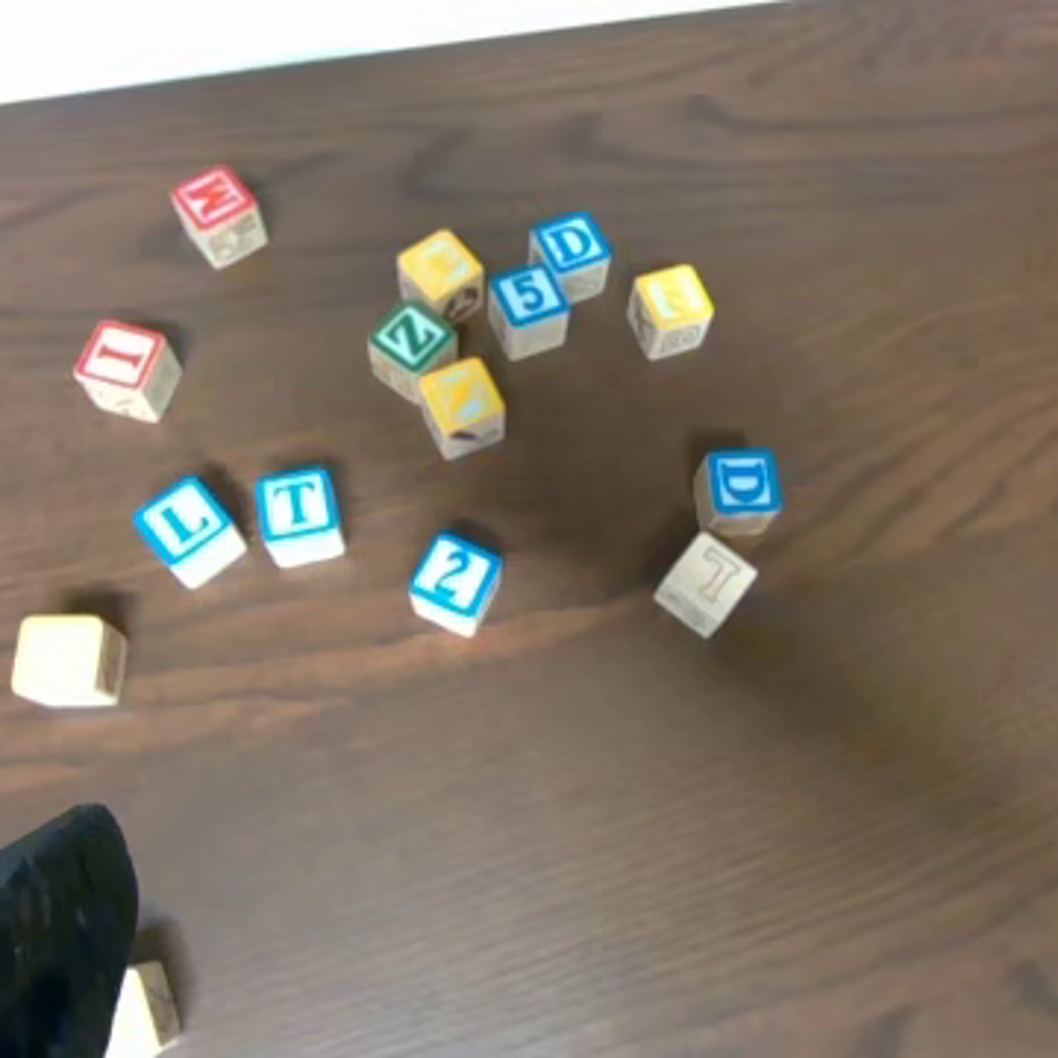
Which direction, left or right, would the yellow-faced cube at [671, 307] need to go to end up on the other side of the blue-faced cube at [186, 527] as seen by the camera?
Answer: left
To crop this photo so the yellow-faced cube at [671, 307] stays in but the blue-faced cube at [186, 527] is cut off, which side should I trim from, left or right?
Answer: left
